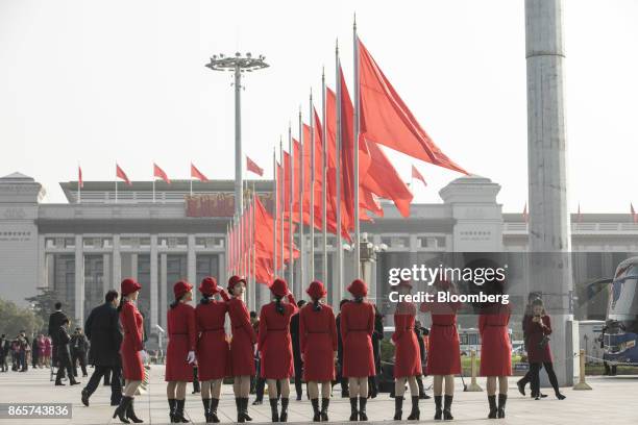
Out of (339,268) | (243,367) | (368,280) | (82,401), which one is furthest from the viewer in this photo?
(368,280)

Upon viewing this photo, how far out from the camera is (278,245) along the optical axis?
161 ft

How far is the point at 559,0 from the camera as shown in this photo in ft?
81.1

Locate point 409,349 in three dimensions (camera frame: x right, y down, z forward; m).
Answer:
(1.10, 1.67, 16.61)

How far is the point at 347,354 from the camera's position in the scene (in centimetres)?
1645

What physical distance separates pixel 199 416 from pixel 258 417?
2.63 feet

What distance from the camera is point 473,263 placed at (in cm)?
1861

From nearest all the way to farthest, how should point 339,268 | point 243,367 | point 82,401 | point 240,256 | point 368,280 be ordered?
point 243,367 → point 82,401 → point 339,268 → point 368,280 → point 240,256

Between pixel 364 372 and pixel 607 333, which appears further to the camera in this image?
pixel 607 333

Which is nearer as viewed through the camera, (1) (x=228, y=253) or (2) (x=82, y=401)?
(2) (x=82, y=401)

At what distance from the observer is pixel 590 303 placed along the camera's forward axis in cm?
4281

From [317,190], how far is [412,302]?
20.9m

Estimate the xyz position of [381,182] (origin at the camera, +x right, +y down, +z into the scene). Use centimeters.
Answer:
(133, -64, 2927)

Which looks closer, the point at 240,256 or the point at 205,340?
the point at 205,340

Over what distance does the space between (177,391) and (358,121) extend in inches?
451

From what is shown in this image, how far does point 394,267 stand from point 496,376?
2315 mm

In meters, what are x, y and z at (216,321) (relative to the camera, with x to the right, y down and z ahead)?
(-1.23, 1.30, 16.30)

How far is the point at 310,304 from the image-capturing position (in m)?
16.6

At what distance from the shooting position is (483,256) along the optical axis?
19266 mm

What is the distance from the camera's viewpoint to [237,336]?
16.5m

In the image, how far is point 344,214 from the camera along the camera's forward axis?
104 ft

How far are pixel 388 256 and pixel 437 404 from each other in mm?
3596

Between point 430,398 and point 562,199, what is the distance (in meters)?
5.02
